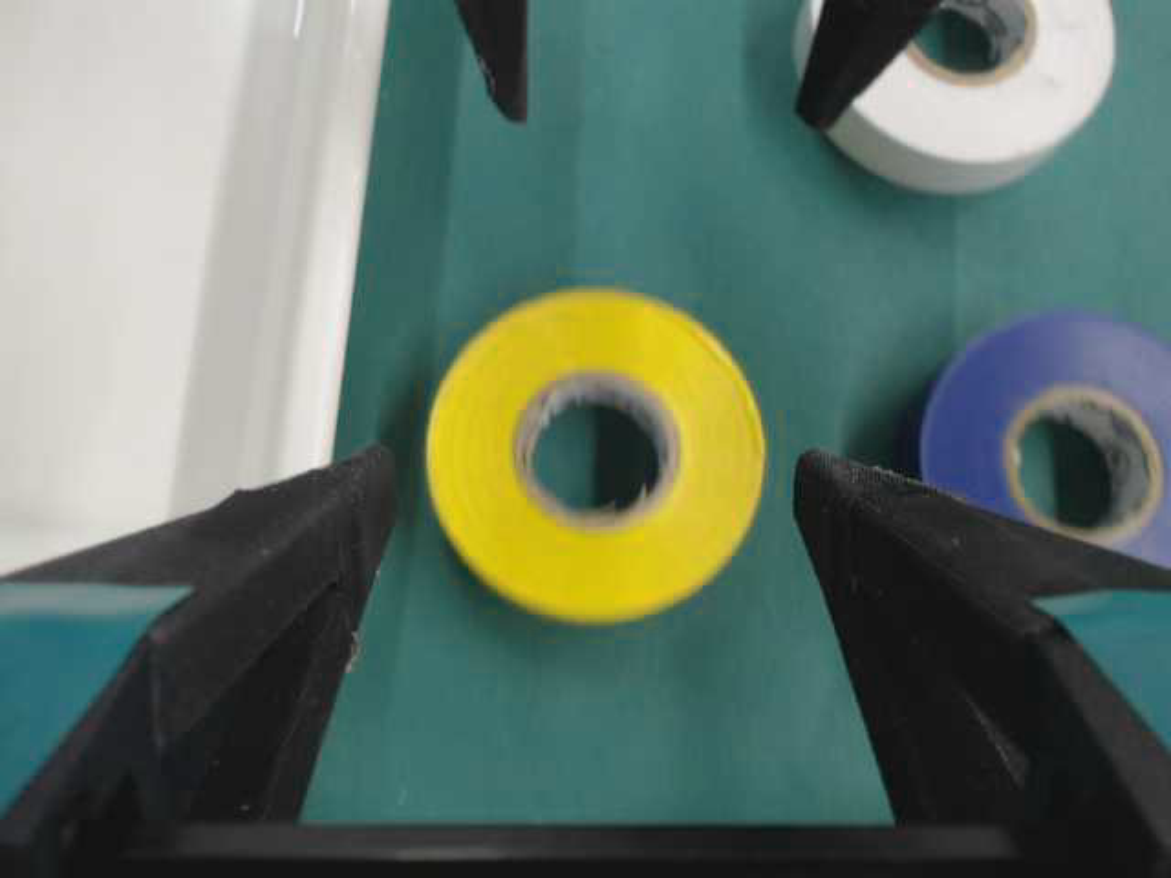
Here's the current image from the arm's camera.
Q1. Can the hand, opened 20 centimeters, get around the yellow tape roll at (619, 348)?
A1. yep

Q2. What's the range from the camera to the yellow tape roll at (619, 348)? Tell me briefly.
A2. 25.7 centimeters or so.

